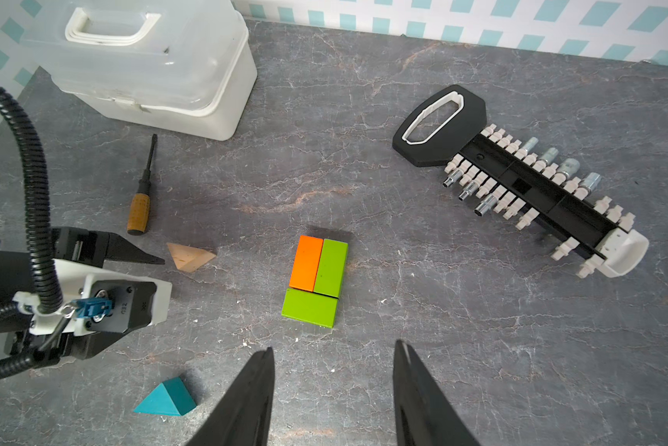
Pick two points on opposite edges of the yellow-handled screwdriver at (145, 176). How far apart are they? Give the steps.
Physical size ≈ 16.6 cm
Edges: (135, 235), (154, 133)
Apparent size = √((154 - 135)² + (235 - 133)²) = 104 px
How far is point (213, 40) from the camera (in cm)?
32.4
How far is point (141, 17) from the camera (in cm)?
32.2
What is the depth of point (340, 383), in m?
0.298
